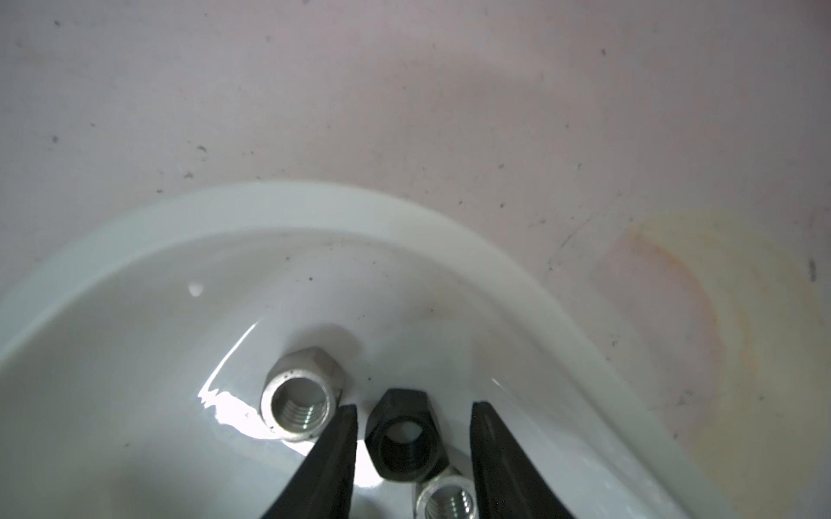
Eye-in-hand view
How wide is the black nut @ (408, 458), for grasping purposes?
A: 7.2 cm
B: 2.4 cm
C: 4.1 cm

B: 2.4 cm

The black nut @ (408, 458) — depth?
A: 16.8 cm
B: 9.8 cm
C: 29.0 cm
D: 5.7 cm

B: 9.8 cm

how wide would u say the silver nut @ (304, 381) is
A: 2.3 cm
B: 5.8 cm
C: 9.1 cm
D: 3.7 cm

A: 2.3 cm

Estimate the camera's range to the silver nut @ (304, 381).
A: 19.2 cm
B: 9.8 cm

B: 9.8 cm

